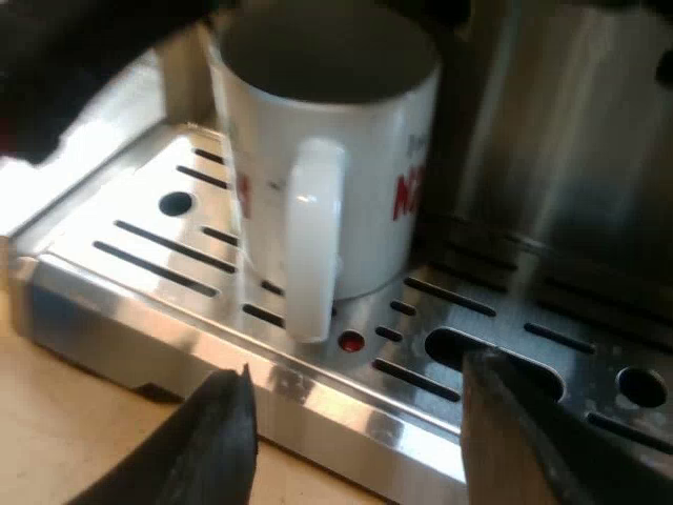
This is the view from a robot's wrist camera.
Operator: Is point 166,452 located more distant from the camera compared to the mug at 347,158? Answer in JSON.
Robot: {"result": false}
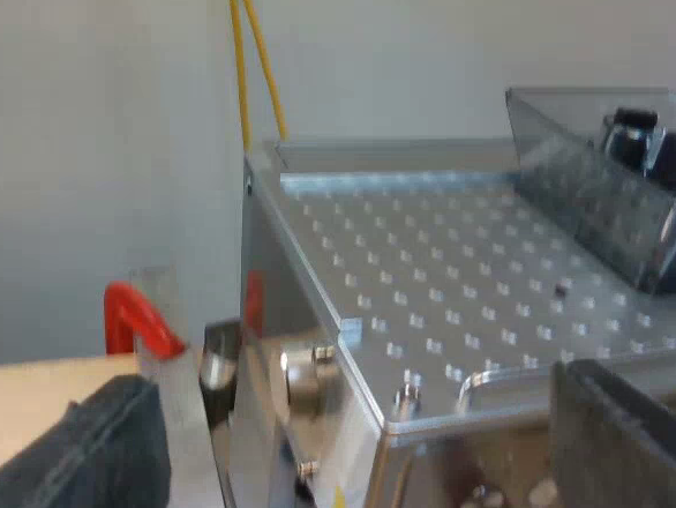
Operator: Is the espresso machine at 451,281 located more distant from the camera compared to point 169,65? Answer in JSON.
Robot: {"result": false}
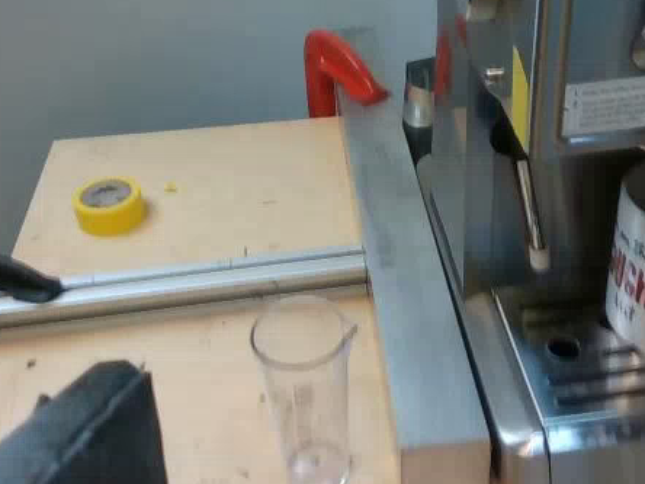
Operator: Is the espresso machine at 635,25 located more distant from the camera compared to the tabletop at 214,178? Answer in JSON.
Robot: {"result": false}
